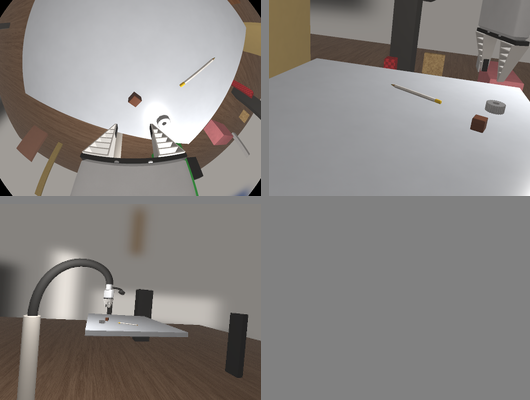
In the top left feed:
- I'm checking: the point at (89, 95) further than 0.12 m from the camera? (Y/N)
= Y
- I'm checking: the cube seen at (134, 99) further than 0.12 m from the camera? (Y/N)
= Y
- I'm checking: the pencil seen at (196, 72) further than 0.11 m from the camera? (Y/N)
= Y
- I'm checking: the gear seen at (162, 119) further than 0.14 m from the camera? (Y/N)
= Y
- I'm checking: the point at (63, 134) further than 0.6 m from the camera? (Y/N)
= Y
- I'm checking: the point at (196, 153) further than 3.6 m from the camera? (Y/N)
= N
